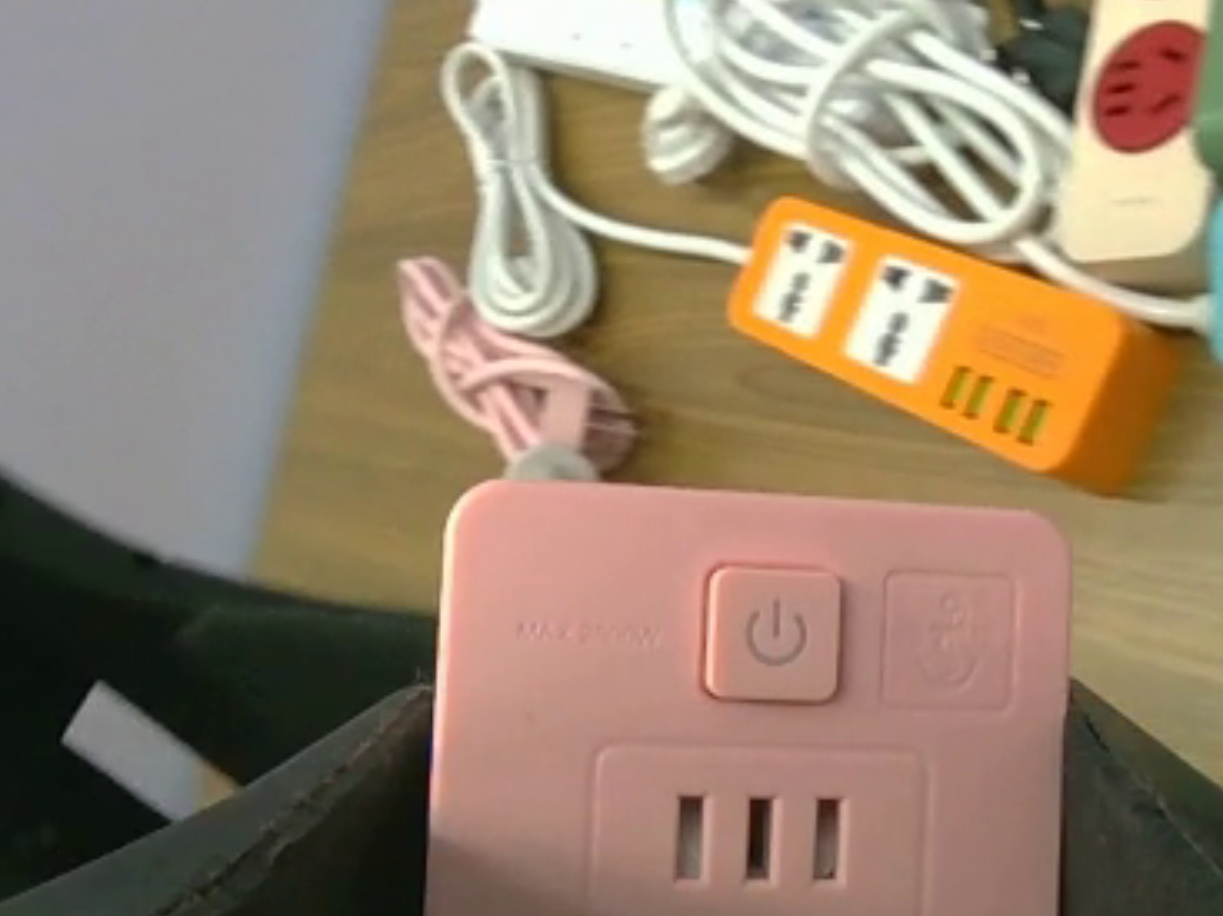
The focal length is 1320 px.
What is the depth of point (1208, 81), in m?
0.320
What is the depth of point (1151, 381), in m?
0.359
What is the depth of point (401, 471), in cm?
67.9
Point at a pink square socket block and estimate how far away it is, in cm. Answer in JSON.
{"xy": [748, 864], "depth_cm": 12.0}
